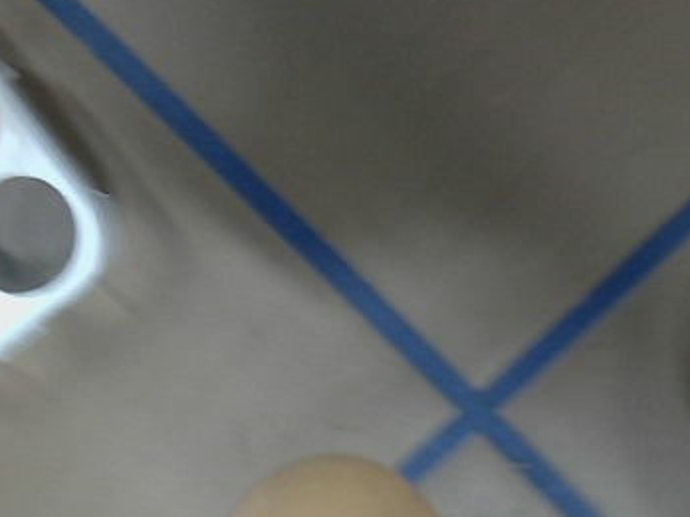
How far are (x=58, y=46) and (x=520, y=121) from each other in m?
0.161

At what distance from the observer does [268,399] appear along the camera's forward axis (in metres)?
0.334

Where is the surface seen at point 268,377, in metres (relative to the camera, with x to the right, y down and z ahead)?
(-0.028, 0.044, 0.333)

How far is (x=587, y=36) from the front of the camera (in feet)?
1.054

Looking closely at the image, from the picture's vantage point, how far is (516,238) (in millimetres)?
329

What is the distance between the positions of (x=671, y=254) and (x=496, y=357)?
0.068m

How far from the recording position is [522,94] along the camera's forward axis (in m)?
0.323

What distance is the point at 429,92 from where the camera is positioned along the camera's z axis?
0.322 m

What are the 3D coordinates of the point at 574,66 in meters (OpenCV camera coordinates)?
(0.076, -0.064, 0.322)

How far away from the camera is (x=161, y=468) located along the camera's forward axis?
0.336 m

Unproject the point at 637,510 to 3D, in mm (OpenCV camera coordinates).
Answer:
(105, 92, 342)

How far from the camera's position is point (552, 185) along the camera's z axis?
327 millimetres

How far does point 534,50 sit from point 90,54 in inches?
5.96

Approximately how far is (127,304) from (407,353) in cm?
10.3

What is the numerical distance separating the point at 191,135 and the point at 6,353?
10.6cm

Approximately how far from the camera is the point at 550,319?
333 mm

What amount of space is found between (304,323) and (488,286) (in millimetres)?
66

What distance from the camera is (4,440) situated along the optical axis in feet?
1.090
